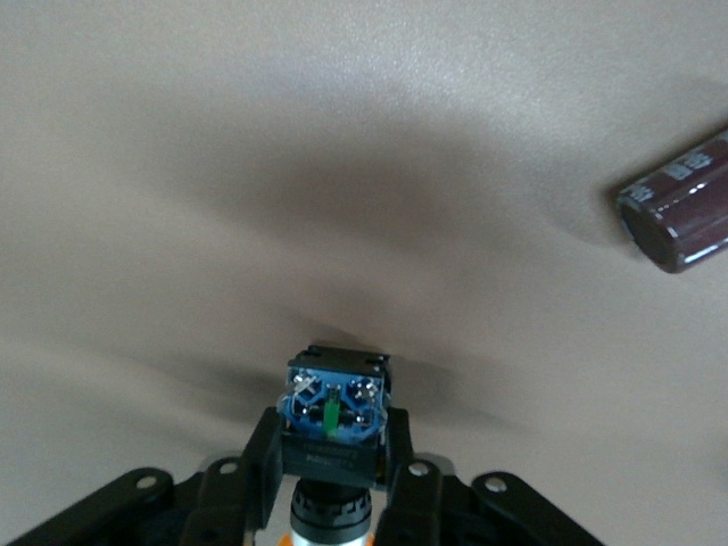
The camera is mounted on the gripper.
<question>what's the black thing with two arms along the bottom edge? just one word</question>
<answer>gripper</answer>
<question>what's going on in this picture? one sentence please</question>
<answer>a black robot gripper is holding a small black and blue cube-shaped part with a bit of green on it over a plain pale surface, with a dark reddish-brown cylinder off to one side.</answer>
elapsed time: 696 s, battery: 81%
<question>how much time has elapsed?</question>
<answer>696 seconds</answer>
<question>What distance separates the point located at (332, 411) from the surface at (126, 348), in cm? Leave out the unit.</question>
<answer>9.5</answer>
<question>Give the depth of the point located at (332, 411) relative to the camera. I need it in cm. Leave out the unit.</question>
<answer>14.8</answer>
